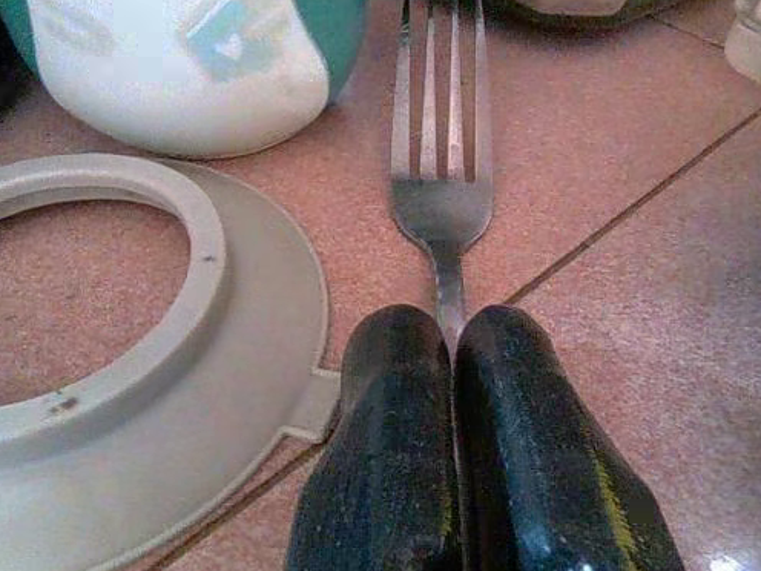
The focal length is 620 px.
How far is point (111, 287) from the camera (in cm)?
12.2
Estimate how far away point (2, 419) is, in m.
0.093
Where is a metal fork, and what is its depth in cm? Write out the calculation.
Pixel: (442, 207)
Edges: (392, 173), (491, 173)
Size in the image = 491 - 392 = 99 px
Real size ~ 2.4 cm
Distance from the camera = focal length * real size / size in the image = 620 * 2.4 / 99 = 15.0 cm
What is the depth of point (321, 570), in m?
0.055
